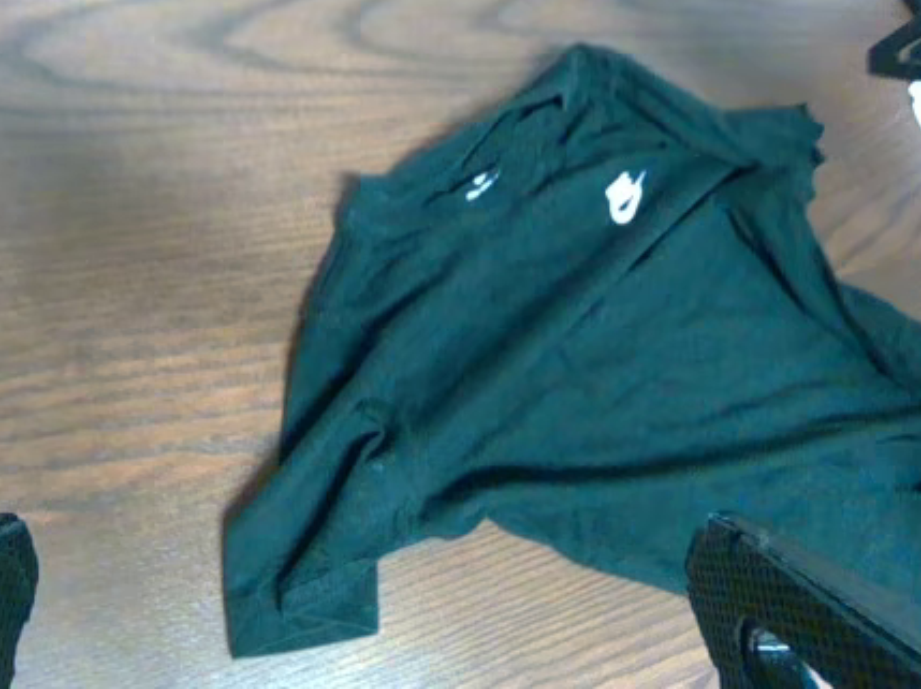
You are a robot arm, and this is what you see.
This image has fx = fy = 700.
**Where does the logo located at (625, 192) sit, left or right, with respect to the gripper?**
Right

**What's the left-right separation from the fingertips to the black fabric located at (582, 376) (centimeters)?**
Right by 12.7 cm

**Let me know the depth of the black fabric located at (582, 376). (Unit: centimeters)**
40.9 cm

**How far to go forward till I'm level with the logo located at (625, 192) (centimeters)?**
38.0 cm

